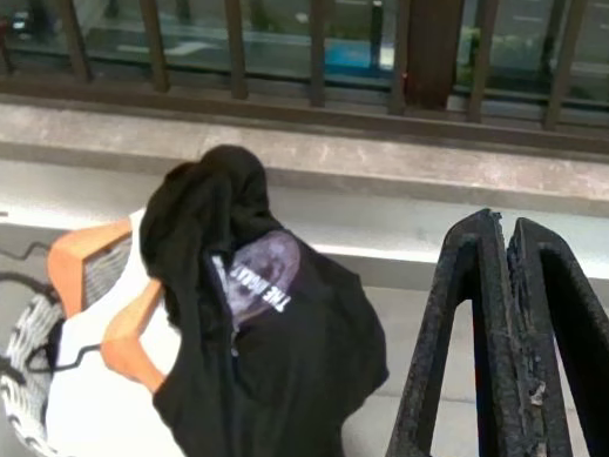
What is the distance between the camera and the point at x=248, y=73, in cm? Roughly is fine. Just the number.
126

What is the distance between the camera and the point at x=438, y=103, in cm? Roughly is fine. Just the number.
123

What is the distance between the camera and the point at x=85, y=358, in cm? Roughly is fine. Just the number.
92

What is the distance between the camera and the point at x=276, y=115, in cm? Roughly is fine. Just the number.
126

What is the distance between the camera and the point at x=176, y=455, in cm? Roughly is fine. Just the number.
81

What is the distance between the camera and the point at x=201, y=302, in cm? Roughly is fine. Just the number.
90

